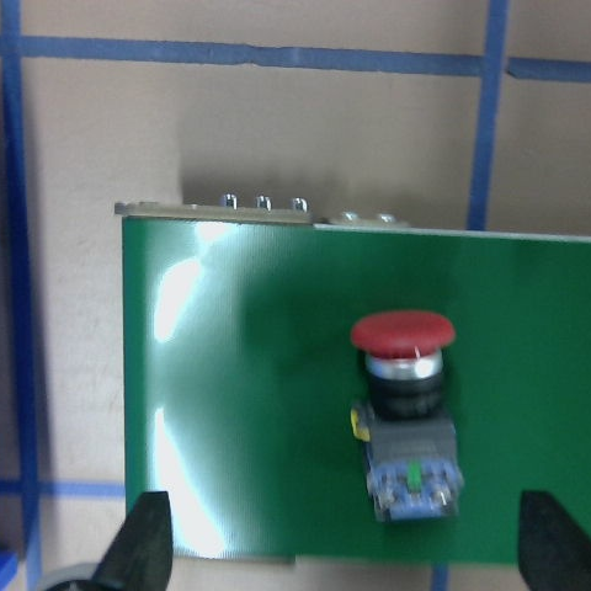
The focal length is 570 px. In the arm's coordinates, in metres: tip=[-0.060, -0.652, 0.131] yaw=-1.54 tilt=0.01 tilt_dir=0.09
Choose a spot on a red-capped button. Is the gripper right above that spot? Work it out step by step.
Red-capped button: at (399, 333)
Going straight down, the gripper lands at: (336, 410)
Error right in the image ≈ 0.025 m
Error up in the image ≈ 0.035 m
Image right, in the arm's axes = (cos(yaw), sin(yaw)) = (cos(-1.54), sin(-1.54)) = (0.031, -1.000)
Image up, in the arm's axes = (-sin(yaw), cos(yaw)) = (1.000, 0.031)
Move = error right · image right + error up · image up = 0.025 · (0.031, -1.000) + 0.035 · (1.000, 0.031) = (0.036, -0.024) m
New position = tip + move = (-0.060, -0.652) + (0.036, -0.024) = (-0.024, -0.676) m
Distance to move = √(0.036² + (-0.024)²) = 0.043 m
Lined up (within 0.02 m)? 0.043 ≥ 0.02, so no
